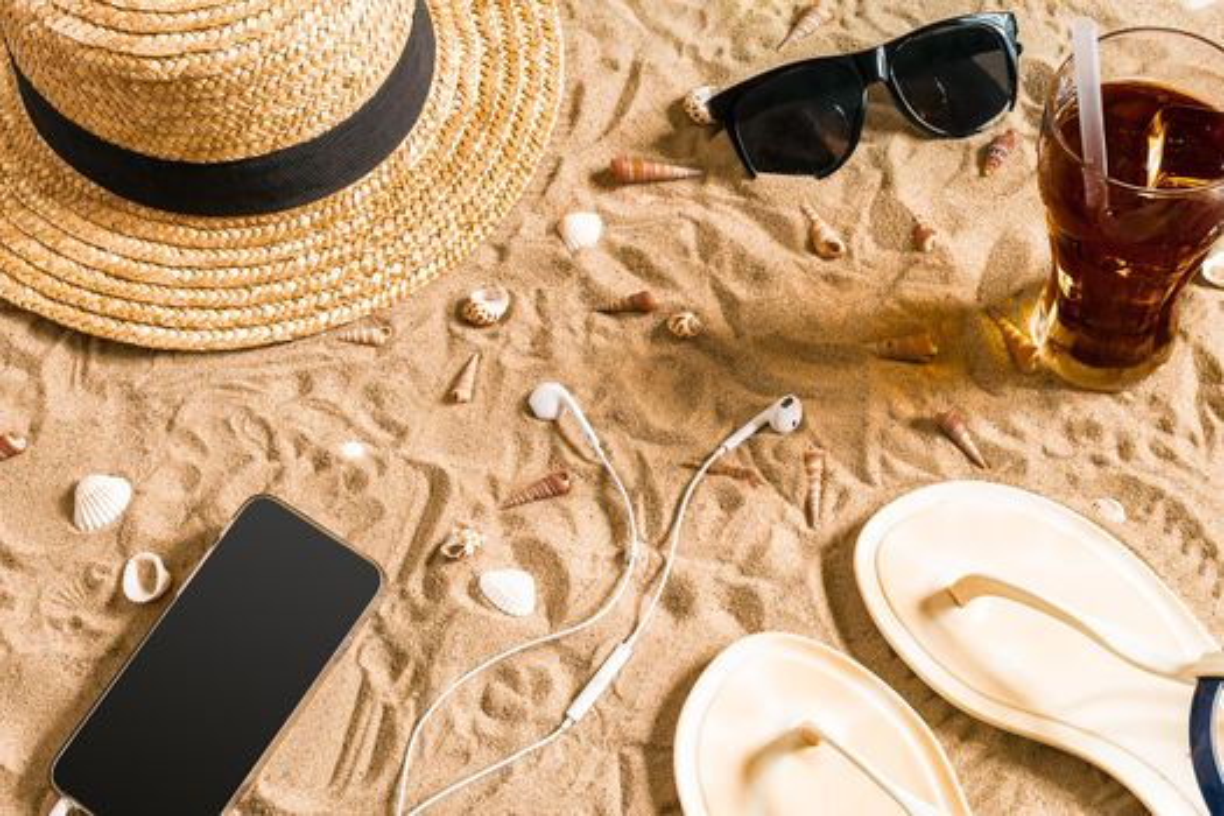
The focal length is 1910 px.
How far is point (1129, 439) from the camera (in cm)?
81.2
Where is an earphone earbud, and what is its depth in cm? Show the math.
Position in the image: (772, 418)
Edges: (721, 448), (803, 404)
Apparent span = √((803 − 721)² + (448 − 404)²) = 93 px
Physical span ≈ 3.9 cm
Depth = focal length × physical span ÷ apparent span = 1910 × 3.9 ÷ 93 = 80.1 cm
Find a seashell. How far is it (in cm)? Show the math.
Position in the image: (649, 171)
Edges: (612, 169), (702, 173)
Apparent span = √((702 − 612)² + (173 − 169)²) = 90 px
Physical span ≈ 4.2 cm
Depth = focal length × physical span ÷ apparent span = 1910 × 4.2 ÷ 90 = 89.1 cm
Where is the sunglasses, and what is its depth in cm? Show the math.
Position in the image: (838, 94)
Edges: (730, 134), (1022, 50)
Apparent span = √((1022 − 730)² + (134 − 50)²) = 304 px
Physical span ≈ 14.0 cm
Depth = focal length × physical span ÷ apparent span = 1910 × 14.0 ÷ 304 = 88.0 cm
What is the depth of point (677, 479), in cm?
80.8
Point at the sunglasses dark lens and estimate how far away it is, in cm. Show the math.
Position in the image: (800, 120)
Edges: (744, 148), (861, 89)
Apparent span = √((861 − 744)² + (148 − 89)²) = 131 px
Physical span ≈ 6.0 cm
Depth = focal length × physical span ÷ apparent span = 1910 × 6.0 ÷ 131 = 87.5 cm
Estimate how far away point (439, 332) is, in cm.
84.6
